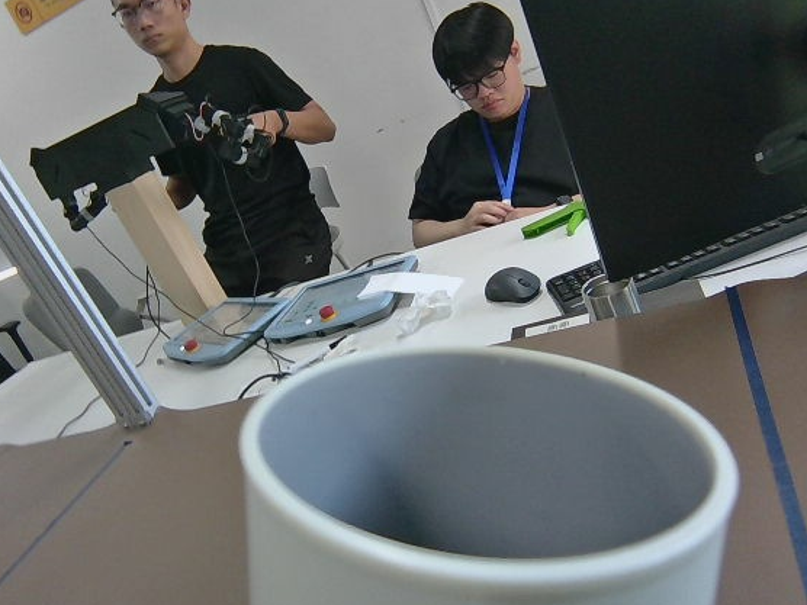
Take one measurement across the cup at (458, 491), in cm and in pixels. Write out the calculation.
Physical size ≈ 8.0 cm
Edges: (247, 491), (736, 491)
Apparent size = 736 − 247 = 489 px
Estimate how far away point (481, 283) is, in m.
1.199
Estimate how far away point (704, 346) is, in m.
0.610
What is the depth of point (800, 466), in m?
0.452
